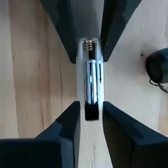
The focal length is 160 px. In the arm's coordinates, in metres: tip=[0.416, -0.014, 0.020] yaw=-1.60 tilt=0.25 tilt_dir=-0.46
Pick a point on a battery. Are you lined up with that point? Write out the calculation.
Battery: at (93, 86)
Going straight down, the gripper lands at: (93, 107)
Offset right in the image ≈ 0.000 m
Offset up in the image ≈ 0.015 m
Image right, in the arm's axes = (cos(yaw), sin(yaw)) = (cos(-1.60), sin(-1.60)) = (-0.029, -1.000)
Image up, in the arm's axes = (-sin(yaw), cos(yaw)) = (1.000, -0.029)
Move = offset right × image right + offset up × image up = 0.000 × (-0.029, -1.000) + 0.015 × (1.000, -0.029) = (0.015, 0.000) m
Target = tip + move = (0.416, -0.014) + (0.015, 0.000) = (0.431, -0.014) m
Length of the move = √(0.015² + 0.000²) = 0.015 m
Lined up (within 0.02 m)? 0.015 < 0.02, so yes
